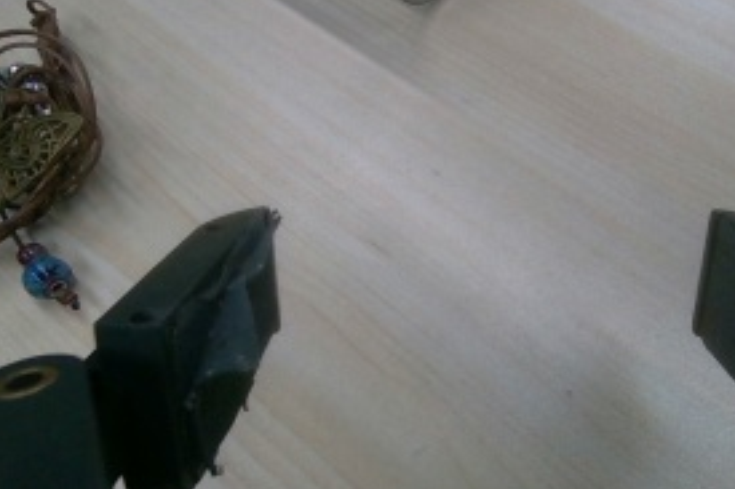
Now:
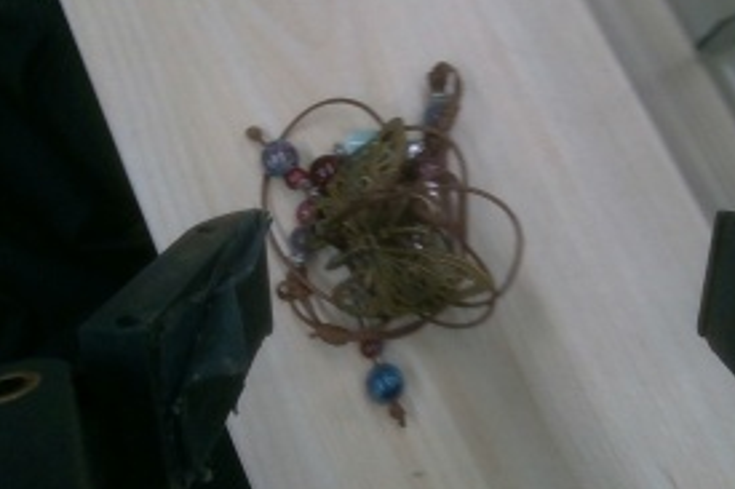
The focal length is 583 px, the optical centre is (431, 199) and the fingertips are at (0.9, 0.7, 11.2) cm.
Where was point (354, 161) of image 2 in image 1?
out of view
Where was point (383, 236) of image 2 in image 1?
out of view
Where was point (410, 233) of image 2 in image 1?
[10, 123]
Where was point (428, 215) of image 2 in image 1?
[20, 97]
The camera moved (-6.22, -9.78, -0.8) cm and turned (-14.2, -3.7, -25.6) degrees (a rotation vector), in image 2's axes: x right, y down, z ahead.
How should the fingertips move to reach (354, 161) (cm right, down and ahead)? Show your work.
In image 1: out of view, so can't triangulate
Depth by eye ≈ 14.4 cm
Right of the camera = (x - centre x) * depth / focal length = (354 - 431) * 14.4 / 583 = -1.9 cm
Down from the camera = (y - centre y) * depth / focal length = (161 - 199) * 14.4 / 583 = -0.9 cm
Offset = (right, down, depth) - fingertips = (-1.9, -0.9, 14.4) - (0.9, 0.7, 11.2) = (-2.8, -1.6, 3.2) cm
Is that point where the fingertips would close? no
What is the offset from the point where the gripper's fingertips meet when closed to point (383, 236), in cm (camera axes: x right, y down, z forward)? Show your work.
In image 1: out of view, so can't triangulate
Depth by eye ≈ 13.9 cm
Right of the camera = (x - centre x) * depth / focal length = (383 - 431) * 13.9 / 583 = -1.1 cm
Down from the camera = (y - centre y) * depth / focal length = (236 - 199) * 13.9 / 583 = 0.9 cm
Offset = (right, down, depth) - fingertips = (-1.1, 0.9, 13.9) - (0.9, 0.7, 11.2) = (-2.0, 0.2, 2.7) cm
Is that point where the fingertips would close? no
